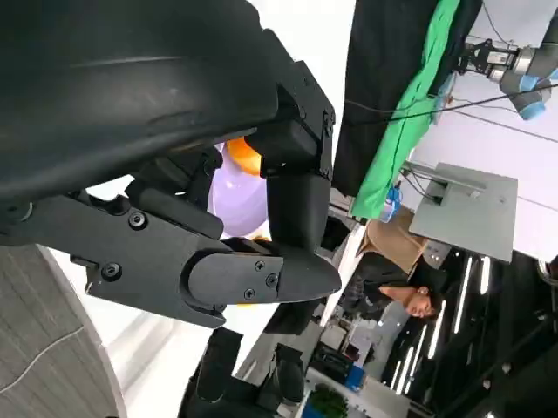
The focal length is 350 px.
How far back is the point at 71,402 relative to the point at 16,255, as seen by the camera in centimetres? Tell me briefly.
=> Depth difference is 39.4 centimeters.
what is distance of the point at 526,84 to the camera
Use centimetres. Tell me briefly.
=> 108.2 centimeters or so.
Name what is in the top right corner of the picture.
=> Part of a grey robot arm with blue caps
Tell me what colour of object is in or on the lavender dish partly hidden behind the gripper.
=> An orange one
I'm trying to tell which is farther from the camera, the lavender plate seen at 236,196 or the green cloth seen at 410,104. Tell me briefly.
=> My answer is the green cloth.
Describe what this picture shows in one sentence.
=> A sideways view from a robot's wrist shows a large black gripper over a white surface with a lavender dish and something orange, with a person, green fabric and another robot arm in the background.
